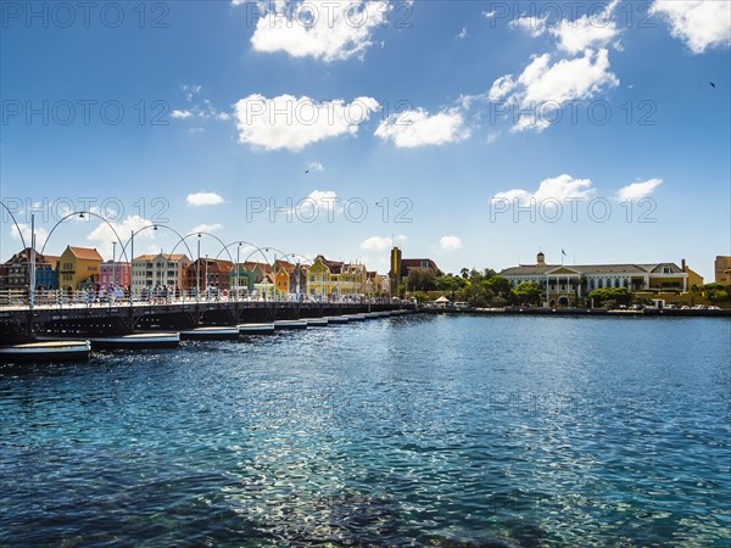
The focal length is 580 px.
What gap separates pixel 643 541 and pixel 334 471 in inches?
389

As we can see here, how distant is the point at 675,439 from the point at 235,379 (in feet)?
93.6

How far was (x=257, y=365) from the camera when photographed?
50500mm

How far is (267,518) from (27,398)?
2349 cm

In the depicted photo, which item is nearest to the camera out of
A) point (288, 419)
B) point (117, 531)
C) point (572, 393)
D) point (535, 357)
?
point (117, 531)

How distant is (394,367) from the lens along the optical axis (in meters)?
51.9

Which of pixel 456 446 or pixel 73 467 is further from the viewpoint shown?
pixel 456 446

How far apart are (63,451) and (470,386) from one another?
85.8 ft

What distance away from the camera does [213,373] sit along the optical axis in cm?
4519

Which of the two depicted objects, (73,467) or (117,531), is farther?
(73,467)

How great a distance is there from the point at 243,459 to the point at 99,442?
262 inches

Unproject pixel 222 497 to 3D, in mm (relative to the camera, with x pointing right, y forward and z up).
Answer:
(-4357, 17672, -6804)

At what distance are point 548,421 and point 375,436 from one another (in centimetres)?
953

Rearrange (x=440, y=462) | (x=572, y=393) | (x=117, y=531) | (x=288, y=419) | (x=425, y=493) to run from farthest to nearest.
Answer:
(x=572, y=393) → (x=288, y=419) → (x=440, y=462) → (x=425, y=493) → (x=117, y=531)

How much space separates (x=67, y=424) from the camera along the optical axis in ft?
88.3

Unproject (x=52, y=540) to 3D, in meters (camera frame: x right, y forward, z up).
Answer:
(-7.83, 14.55, -6.67)

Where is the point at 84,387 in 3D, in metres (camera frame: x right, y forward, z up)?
(-17.79, 36.78, -7.22)

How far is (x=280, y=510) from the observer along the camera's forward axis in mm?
16828

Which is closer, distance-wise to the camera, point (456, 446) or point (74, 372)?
point (456, 446)

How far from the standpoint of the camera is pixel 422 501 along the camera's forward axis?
1773 cm

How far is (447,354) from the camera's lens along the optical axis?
2488 inches

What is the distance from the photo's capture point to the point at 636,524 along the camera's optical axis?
54.1 ft

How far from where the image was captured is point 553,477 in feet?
66.4
